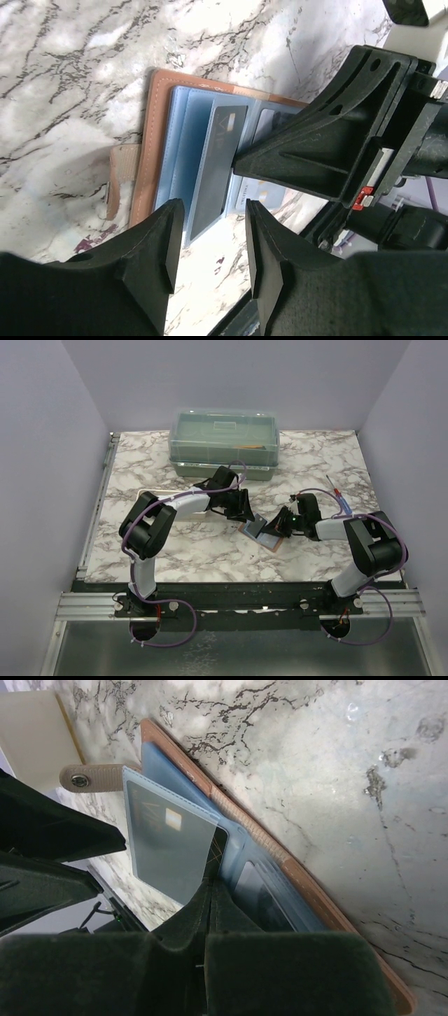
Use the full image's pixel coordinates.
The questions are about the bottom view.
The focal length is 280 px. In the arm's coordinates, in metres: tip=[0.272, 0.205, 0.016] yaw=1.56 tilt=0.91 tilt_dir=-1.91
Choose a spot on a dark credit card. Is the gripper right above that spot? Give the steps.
Dark credit card: pixel (224, 845)
Where the gripper would land: (223, 881)
Gap right in the image: about 0.012 m
Gap up in the image: about 0.034 m
Image right, in the arm's axes = (cos(yaw), sin(yaw)) = (cos(1.56), sin(1.56)) = (0.011, 1.000)
Image up, in the arm's axes = (-sin(yaw), cos(yaw)) = (-1.000, 0.011)
Move = gap right * image right + gap up * image up = 0.012 * (0.011, 1.000) + 0.034 * (-1.000, 0.011) = (-0.034, 0.012) m
Target = tip + move = (0.272, 0.205) + (-0.034, 0.012) = (0.238, 0.217) m
Distance to move = sqrt((-0.034)^2 + 0.012^2) = 0.036 m
Lined up (within 0.02 m)? 0.036 >= 0.02, so no
